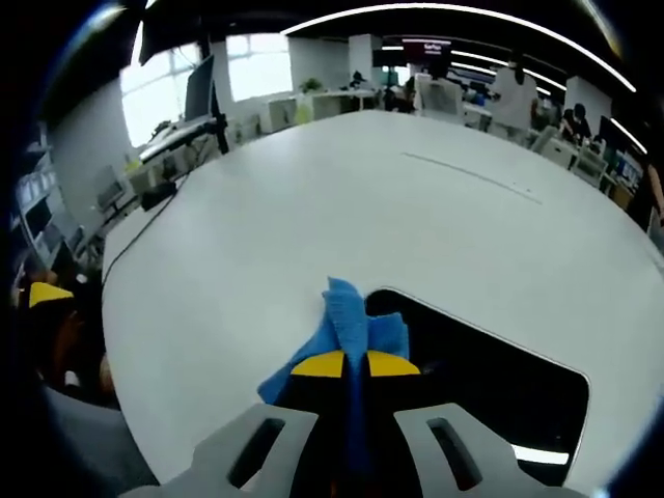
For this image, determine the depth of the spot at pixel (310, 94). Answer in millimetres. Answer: 3081 millimetres
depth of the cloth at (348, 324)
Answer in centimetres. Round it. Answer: 12 centimetres
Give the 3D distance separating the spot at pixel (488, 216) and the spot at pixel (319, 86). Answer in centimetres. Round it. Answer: 454 centimetres
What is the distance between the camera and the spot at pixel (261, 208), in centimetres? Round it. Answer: 27 centimetres
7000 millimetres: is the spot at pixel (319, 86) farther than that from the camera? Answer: no
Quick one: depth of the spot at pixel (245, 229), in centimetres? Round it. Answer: 24 centimetres
